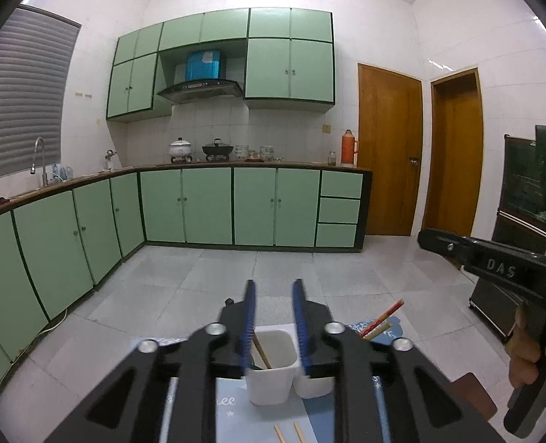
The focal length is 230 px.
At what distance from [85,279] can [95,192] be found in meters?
0.616

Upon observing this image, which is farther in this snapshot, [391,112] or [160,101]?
[391,112]

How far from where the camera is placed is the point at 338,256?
77.79 inches

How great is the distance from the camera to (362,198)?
6.122 ft

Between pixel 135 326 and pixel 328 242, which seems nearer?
pixel 135 326

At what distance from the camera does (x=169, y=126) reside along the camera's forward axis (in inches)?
86.36

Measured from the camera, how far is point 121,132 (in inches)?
81.41

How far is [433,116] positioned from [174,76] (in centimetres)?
306.7

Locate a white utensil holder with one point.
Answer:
(271, 367)

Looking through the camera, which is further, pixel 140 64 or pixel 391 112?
pixel 391 112

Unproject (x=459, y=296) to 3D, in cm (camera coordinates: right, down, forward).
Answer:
(146.8, 57.7, 123.6)

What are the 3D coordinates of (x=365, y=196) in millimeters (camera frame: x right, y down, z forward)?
(812, -226, 1858)

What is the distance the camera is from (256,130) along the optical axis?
222.3 centimetres

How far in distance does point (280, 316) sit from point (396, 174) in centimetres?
213.8

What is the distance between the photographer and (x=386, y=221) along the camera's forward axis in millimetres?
2518

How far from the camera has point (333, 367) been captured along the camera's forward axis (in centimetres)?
6.0

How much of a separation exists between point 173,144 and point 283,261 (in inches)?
59.71

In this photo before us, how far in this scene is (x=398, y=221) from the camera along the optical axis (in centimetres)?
251.7

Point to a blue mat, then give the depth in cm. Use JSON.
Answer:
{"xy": [236, 418], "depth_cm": 23.8}
